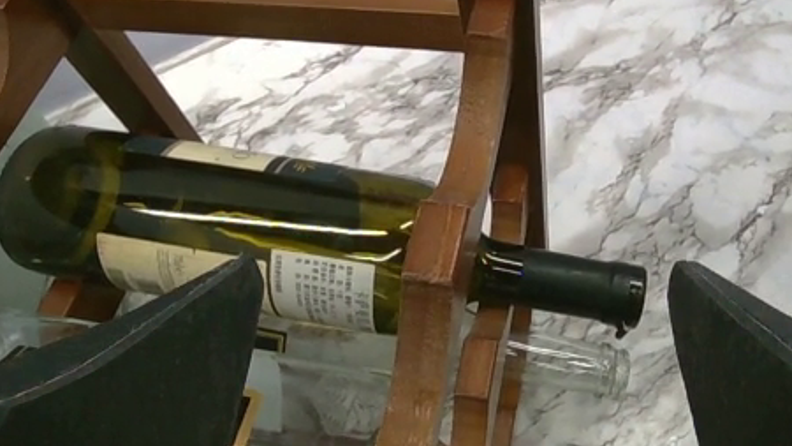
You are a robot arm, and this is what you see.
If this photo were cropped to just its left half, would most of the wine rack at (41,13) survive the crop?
Yes.
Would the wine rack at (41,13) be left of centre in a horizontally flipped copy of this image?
No.
